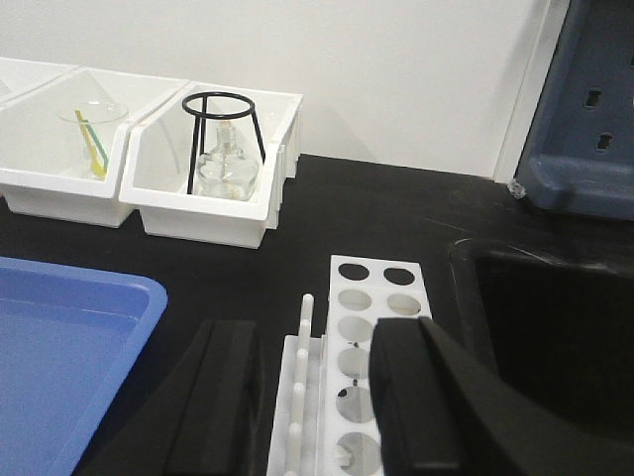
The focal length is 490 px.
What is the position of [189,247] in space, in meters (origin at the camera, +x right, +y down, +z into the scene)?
(-0.138, 0.025, 0.534)

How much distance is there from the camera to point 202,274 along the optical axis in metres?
0.497

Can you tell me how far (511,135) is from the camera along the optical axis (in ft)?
2.285

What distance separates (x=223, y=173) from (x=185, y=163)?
0.093 m

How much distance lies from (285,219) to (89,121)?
0.244 meters

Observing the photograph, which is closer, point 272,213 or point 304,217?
point 272,213

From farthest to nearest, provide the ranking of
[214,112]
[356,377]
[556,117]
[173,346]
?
[556,117] → [214,112] → [173,346] → [356,377]

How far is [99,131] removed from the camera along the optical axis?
1.828ft

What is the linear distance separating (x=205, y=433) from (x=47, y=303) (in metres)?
0.426

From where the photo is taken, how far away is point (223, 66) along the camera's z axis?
715 mm

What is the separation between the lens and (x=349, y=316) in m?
0.322

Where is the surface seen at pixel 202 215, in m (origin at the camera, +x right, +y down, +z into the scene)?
(-0.120, -0.009, 0.516)

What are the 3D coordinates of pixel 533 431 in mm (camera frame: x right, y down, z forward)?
(32, 31, 73)

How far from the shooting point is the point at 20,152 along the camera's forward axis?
1.832 ft

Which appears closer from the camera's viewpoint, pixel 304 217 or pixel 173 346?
pixel 173 346

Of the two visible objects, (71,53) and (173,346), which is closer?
(173,346)

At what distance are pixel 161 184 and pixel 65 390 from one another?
10.45 inches

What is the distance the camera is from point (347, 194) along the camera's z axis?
663 mm

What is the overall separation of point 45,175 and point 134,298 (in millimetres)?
189

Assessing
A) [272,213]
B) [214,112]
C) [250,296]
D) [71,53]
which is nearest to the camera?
[250,296]

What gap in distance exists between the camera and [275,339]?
430 mm

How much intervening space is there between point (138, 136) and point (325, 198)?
24.7 centimetres

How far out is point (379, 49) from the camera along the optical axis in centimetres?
67.0
